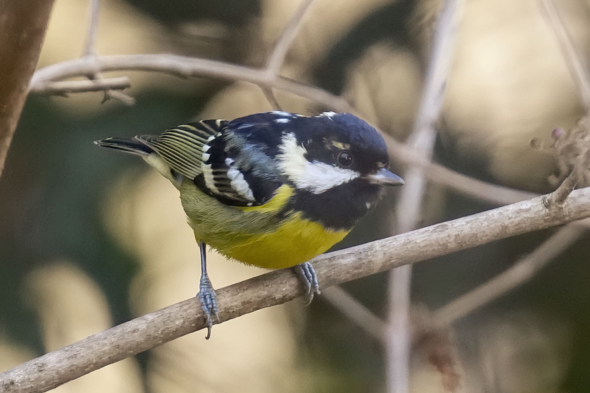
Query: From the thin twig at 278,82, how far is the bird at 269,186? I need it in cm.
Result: Roughly 7.3 cm.
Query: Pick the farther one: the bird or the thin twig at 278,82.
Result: The thin twig.
